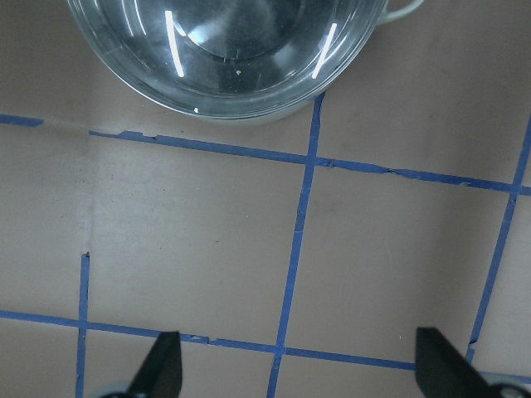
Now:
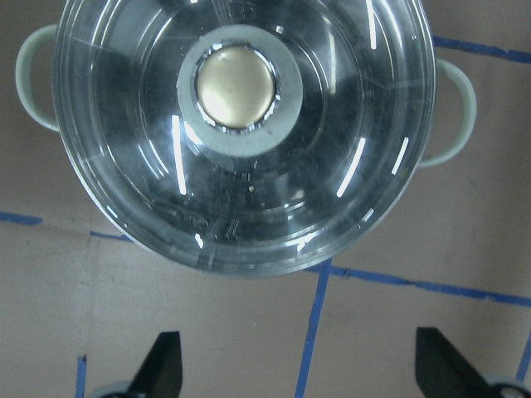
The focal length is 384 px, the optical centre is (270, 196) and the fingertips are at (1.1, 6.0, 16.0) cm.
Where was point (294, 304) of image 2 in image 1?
[282, 195]
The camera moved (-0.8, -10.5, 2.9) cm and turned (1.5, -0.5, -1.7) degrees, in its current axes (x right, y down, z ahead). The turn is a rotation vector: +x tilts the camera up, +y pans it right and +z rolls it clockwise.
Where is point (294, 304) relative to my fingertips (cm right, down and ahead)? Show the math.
Same point in image 1: (282, 195)
Lens distortion: small
Corrected for the turn = (282, 195) rotated by (-1.5, 0.5, 1.7) degrees = (285, 205)
Disparity in y = 205 − 304 = -99 px
Pixels from centre = 205 − 196 = 9 px
Depth = (focal length × move down − pixels from centre × move ahead) ÷ disparity = (384 × (-10.5) − 9 × 2.9) ÷ (-99) = (-4032 − 26.1) ÷ (-99) = -4058.1 ÷ (-99) = 41.0 cm
Right of the camera = (x − centre x) × depth ÷ focal length = (294 − 270) × 41.0 ÷ 384 = 2.6 cm
Down from the camera = (y − centre y) × depth ÷ focal length = (304 − 196) × 41.0 ÷ 384 = 11.5 cm
From the fingertips = (right, down, depth) − fingertips = (2.6, 11.5, 41.0) − (1.1, 6.0, 16.0) = (1.5, 5.5, 25.0) cm
Between the fingers? no
